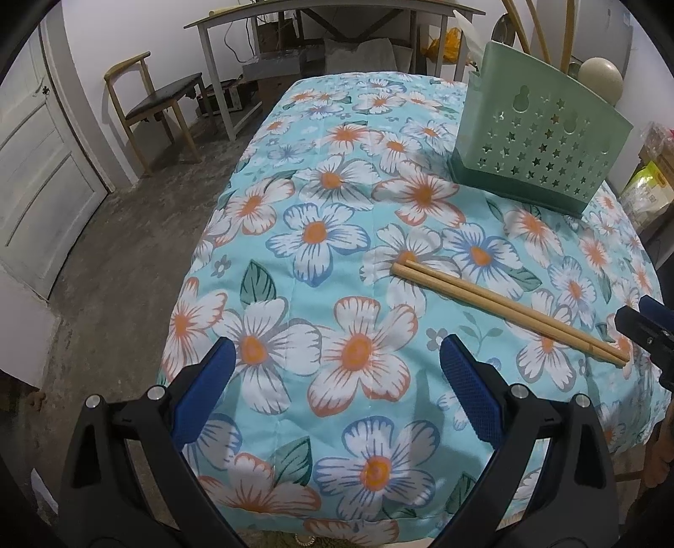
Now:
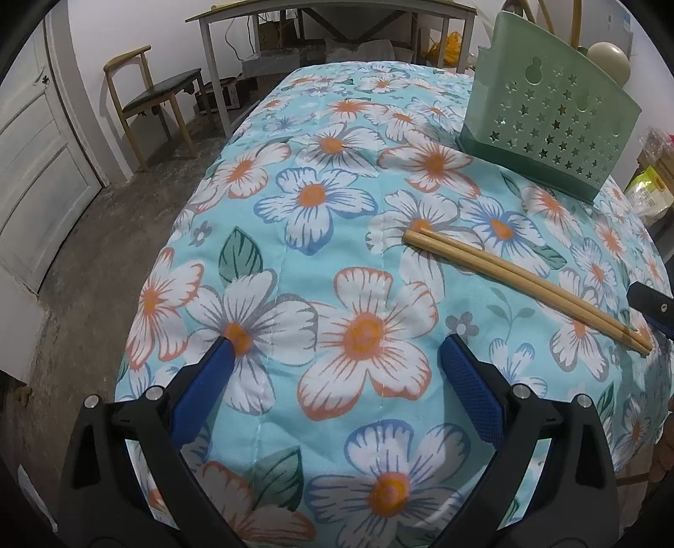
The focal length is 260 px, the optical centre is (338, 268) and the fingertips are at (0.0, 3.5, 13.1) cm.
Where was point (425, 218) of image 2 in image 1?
[411, 250]
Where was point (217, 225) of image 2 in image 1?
[236, 259]
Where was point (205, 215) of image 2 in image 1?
[223, 249]
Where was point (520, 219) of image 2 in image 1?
[501, 244]
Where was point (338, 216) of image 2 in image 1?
[337, 253]
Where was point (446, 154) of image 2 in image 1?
[434, 185]
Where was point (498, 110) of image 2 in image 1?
[485, 138]
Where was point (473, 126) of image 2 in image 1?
[463, 149]
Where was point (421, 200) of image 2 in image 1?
[408, 234]
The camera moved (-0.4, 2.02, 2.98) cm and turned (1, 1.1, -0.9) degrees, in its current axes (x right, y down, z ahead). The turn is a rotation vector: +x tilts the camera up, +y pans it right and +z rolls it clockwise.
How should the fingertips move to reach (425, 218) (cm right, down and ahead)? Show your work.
In image 1: (411, 250)
Lens distortion: small
Corrected for the turn = (411, 250) rotated by (-1, -1.1, 0.9) degrees = (406, 256)
Parallax in y = 256 − 218 = 38 px
Pixels from centre = 256 − 268 = -12 px
Depth = (focal length × move down − pixels from centre × move ahead) ÷ parallax = (260 × 2.02 − (-12) × 2.98) ÷ 38 = (525.2 − (-35.76)) ÷ 38 = 560.96 ÷ 38 = 14.8 cm
Right of the camera ≈ 5.2 cm
Down from the camera ≈ -3.0 cm
From the fingertips = (right, down, depth) − fingertips = (5.2, -3.0, 14.8) − (0.0, 3.5, 13.1) = (5.2, -6.5, 1.7) cm
Between the fingers? no
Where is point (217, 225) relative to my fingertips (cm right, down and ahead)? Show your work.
In image 1: (236, 259)
Lens distortion: too large to triangulate
Estimated depth ≈ 13.6 cm
Right of the camera ≈ -6.9 cm
Down from the camera ≈ -2.4 cm
From the fingertips = (right, down, depth) − fingertips = (-6.9, -2.4, 13.6) − (0.0, 3.5, 13.1) = (-6.9, -5.9, 0.5) cm
Between the fingers? no
